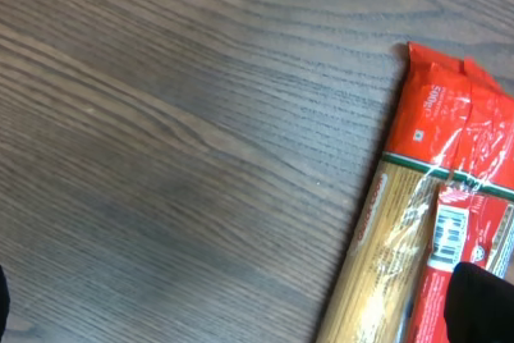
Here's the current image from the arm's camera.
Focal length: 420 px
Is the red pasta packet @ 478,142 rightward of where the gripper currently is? Yes
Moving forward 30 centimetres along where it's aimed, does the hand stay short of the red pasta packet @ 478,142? No
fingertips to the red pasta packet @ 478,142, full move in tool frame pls Right: 13.5 centimetres, down: 2.4 centimetres, forward: 12.2 centimetres
